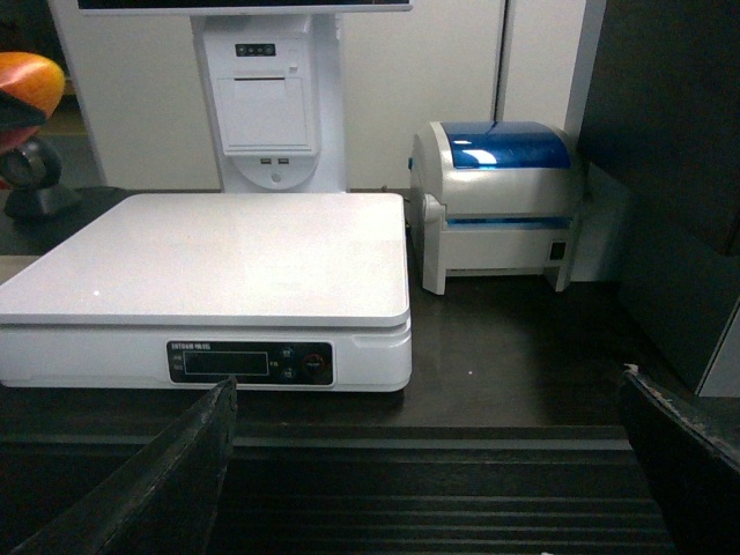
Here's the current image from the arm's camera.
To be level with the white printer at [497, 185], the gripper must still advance 16 inches.
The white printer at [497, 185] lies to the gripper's right.
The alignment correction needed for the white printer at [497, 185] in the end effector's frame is 4 inches to the right and 3 inches down.
